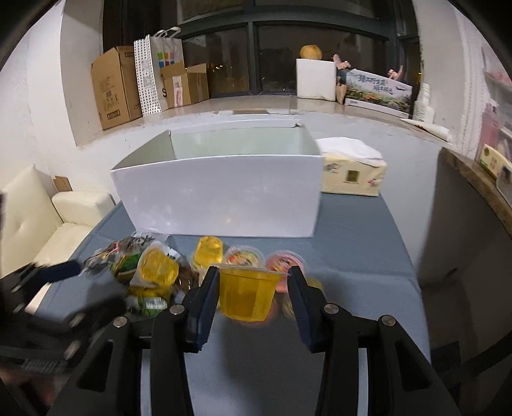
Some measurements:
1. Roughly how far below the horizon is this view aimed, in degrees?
37
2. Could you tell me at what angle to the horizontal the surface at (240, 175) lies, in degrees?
89
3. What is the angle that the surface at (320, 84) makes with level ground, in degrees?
89
